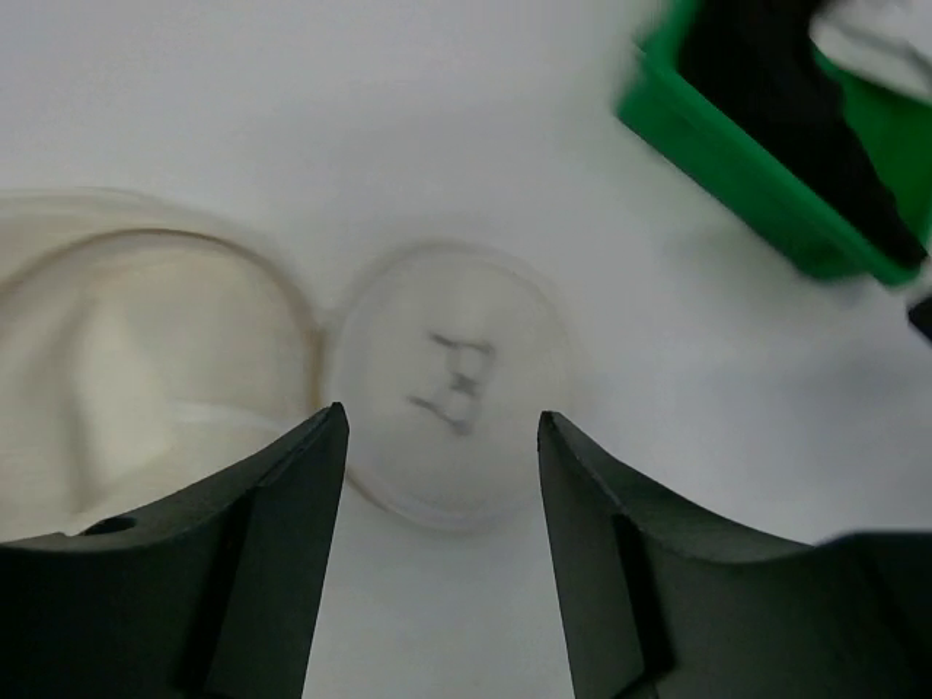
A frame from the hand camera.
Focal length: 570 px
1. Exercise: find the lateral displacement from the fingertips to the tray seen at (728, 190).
Right by 184 millimetres
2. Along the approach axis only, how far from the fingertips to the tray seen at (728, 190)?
Approx. 255 millimetres
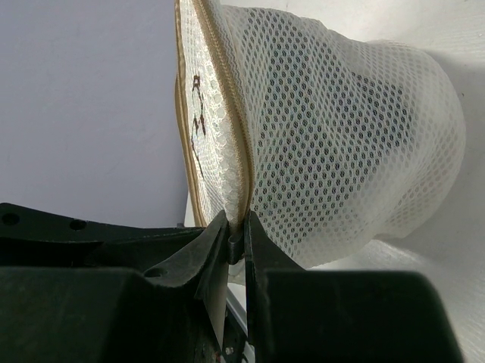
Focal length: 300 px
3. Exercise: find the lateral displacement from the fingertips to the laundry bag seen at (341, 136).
Right by 53 millimetres
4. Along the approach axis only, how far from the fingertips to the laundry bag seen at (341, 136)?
Approx. 34 millimetres
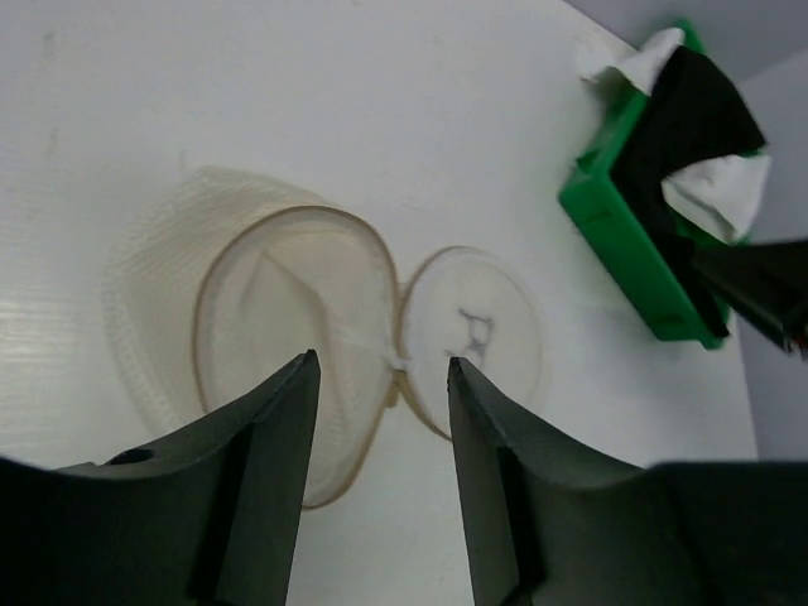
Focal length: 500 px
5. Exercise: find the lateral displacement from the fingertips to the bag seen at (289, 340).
Left by 67 millimetres
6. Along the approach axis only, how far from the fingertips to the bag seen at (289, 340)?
Approx. 101 millimetres
